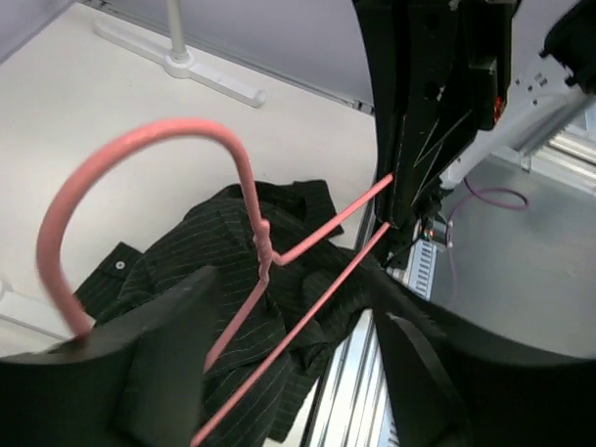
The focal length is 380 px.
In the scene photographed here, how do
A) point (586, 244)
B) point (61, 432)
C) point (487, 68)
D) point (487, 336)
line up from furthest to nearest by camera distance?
point (586, 244)
point (487, 68)
point (487, 336)
point (61, 432)

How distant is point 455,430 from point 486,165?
834mm

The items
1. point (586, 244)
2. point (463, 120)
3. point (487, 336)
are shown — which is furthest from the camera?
point (586, 244)

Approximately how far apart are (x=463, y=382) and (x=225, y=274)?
0.42 meters

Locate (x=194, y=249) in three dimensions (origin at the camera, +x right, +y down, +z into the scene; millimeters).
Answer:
(-129, 33, 474)

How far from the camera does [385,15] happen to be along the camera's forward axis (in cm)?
18.2

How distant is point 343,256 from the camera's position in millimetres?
556

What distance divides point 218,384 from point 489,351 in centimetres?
34.0

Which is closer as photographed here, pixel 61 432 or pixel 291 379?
pixel 61 432

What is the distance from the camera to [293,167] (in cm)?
69.8

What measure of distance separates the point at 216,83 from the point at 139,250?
1.197ft

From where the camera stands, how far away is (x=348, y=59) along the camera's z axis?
0.80 metres

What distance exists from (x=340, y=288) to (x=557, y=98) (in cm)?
35.9

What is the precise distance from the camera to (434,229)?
692 mm

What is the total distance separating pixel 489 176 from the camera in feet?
2.58

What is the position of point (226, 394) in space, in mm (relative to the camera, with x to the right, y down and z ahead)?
(-68, 162, 359)

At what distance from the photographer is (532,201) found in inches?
30.57

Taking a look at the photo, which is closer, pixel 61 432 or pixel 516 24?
pixel 61 432

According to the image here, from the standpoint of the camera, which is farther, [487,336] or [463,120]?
[463,120]

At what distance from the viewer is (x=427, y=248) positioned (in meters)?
0.67

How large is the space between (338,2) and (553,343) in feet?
2.35

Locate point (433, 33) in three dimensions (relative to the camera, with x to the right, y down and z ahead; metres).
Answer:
(0.062, -0.087, 0.175)

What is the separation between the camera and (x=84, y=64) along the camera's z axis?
28.40 inches
